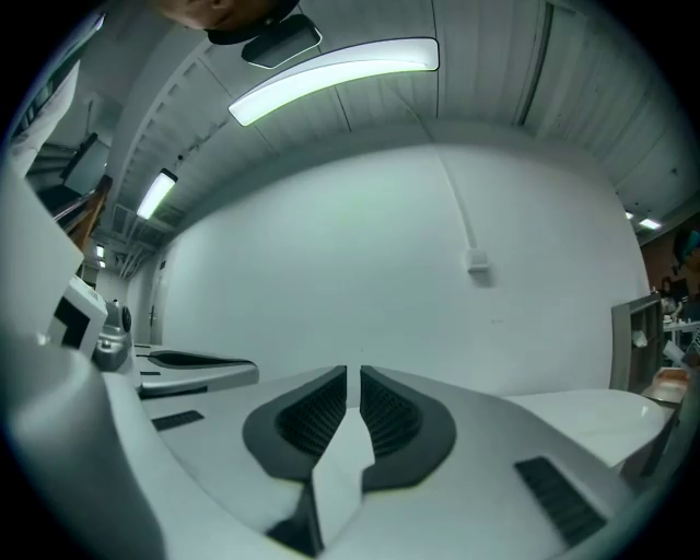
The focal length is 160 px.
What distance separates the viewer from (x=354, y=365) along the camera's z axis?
68.0 centimetres

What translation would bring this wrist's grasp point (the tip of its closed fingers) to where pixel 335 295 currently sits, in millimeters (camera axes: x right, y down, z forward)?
(-77, 7, 681)

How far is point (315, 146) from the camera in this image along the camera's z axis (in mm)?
1160

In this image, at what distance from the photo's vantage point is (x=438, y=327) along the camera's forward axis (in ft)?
2.078

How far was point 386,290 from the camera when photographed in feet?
2.396

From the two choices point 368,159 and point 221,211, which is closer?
point 368,159

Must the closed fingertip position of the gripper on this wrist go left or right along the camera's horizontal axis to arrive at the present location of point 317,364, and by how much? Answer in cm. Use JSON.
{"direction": "left", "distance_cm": 15.7}

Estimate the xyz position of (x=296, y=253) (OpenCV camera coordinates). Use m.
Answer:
(-0.320, -0.175, 0.913)

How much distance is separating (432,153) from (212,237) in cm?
191.0

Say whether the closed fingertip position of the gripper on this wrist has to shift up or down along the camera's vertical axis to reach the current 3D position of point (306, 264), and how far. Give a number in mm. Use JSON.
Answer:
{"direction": "up", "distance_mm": 159}

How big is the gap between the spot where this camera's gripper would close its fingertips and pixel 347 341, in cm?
64.7

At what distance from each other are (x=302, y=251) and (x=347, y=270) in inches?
12.02

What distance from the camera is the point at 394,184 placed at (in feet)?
2.805

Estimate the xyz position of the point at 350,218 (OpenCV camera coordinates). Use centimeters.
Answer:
(-1.1, -36.1, 87.2)

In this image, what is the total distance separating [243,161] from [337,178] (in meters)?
1.096

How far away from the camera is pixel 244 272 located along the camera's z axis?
3.283 feet

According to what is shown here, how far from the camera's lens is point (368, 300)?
74.1 centimetres

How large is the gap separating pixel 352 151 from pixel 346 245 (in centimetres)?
78.9

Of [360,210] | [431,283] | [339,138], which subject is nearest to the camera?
[431,283]

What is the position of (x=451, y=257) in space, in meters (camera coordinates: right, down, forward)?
(0.452, -0.119, 0.686)

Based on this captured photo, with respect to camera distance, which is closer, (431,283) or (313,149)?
(431,283)

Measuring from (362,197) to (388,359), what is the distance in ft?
2.811

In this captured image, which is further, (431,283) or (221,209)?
(221,209)

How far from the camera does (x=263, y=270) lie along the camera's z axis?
3.131ft

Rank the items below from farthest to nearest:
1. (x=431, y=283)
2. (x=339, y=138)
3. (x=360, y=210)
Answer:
1. (x=339, y=138)
2. (x=360, y=210)
3. (x=431, y=283)

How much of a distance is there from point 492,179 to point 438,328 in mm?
934

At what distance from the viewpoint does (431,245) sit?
0.723 m
